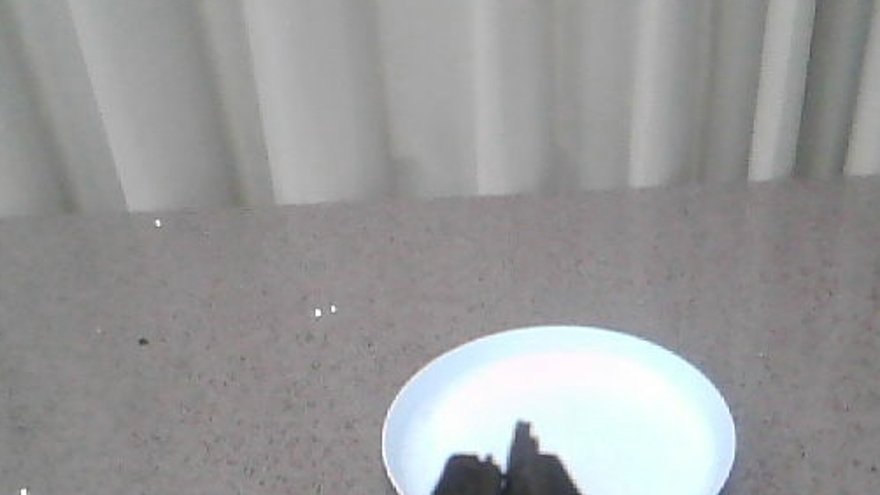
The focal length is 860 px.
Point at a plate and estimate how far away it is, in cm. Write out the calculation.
Position in the image: (640, 429)
Endpoints: (397, 396), (730, 464)
Size in pixels = √((730 - 397)² + (464 - 396)²) = 340 px
Actual size ≈ 18.3 cm
Distance = focal length · actual size / size in pixels = 860 · 18.3 / 340 = 46.3 cm
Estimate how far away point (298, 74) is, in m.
0.69
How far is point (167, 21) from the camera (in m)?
0.68
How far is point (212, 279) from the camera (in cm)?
64.4
